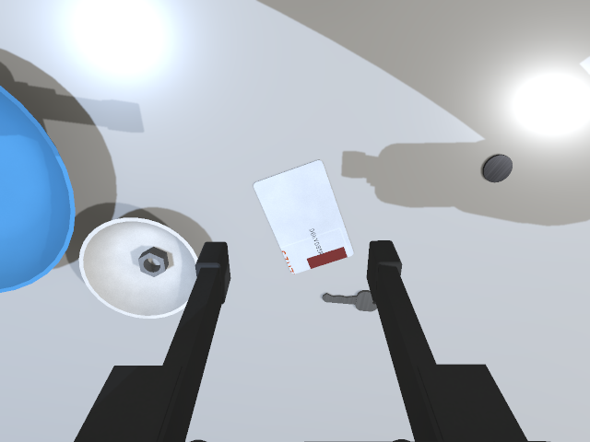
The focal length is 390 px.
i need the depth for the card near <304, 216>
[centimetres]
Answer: roughly 30 centimetres
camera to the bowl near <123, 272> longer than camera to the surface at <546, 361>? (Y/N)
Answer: N
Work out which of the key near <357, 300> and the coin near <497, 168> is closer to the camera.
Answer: the coin
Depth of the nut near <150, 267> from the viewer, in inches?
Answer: roughly 12 inches
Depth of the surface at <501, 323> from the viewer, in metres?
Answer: roughly 0.35 metres
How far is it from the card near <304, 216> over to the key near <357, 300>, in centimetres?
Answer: roughly 9 centimetres
